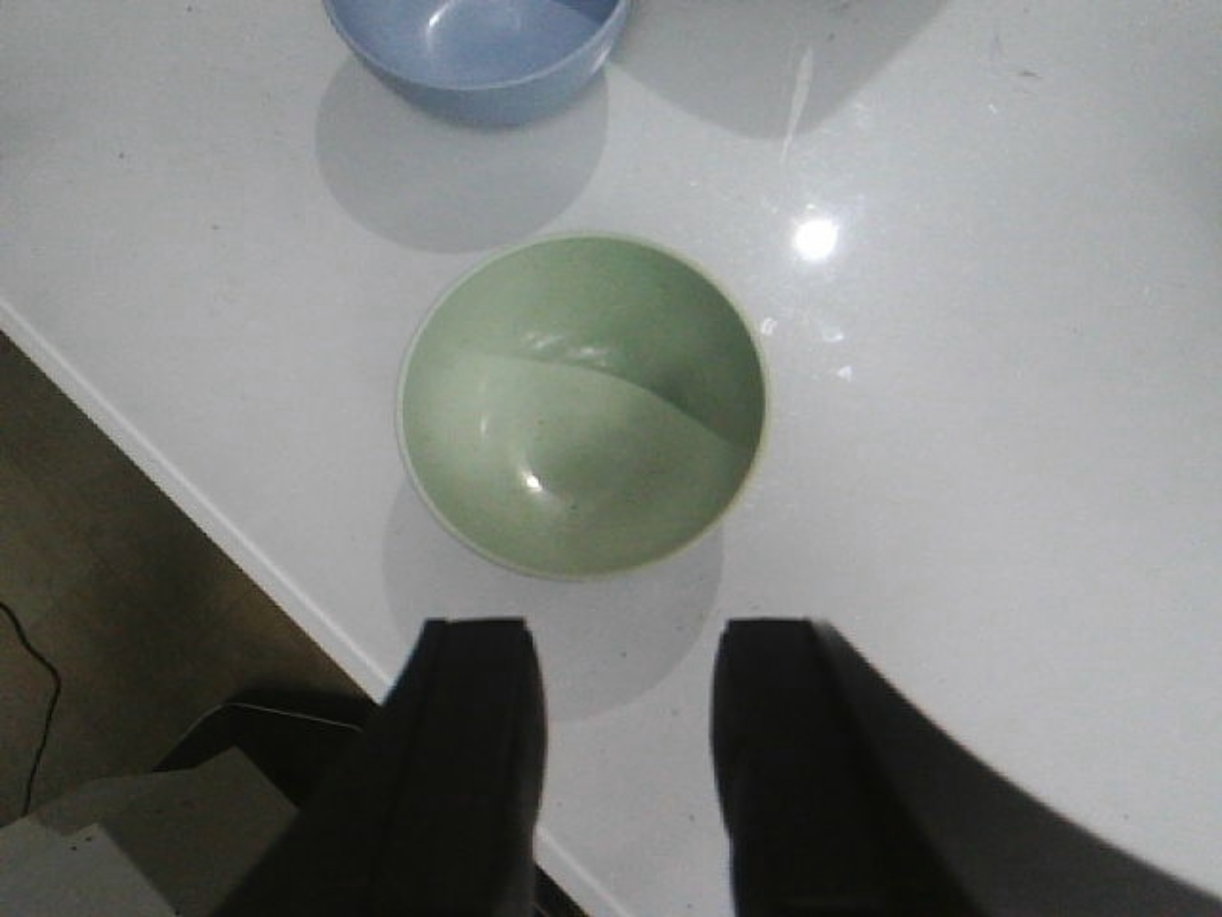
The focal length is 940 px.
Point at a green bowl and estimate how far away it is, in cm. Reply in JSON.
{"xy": [583, 381], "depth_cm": 39.2}
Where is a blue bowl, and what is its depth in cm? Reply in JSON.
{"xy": [482, 62], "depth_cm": 45.2}
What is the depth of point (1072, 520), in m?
0.38
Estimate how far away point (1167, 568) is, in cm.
36.9
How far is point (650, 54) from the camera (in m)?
0.45
